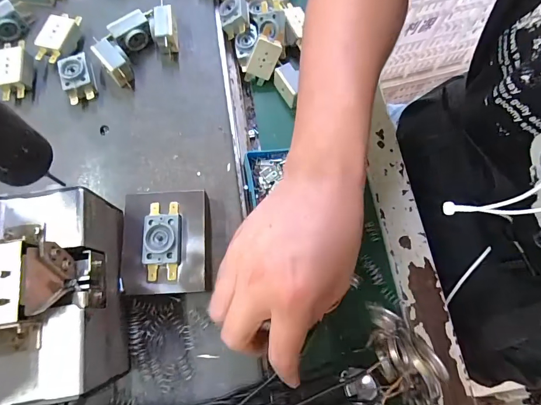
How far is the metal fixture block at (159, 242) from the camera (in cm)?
29.4
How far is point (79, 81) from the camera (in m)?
0.337
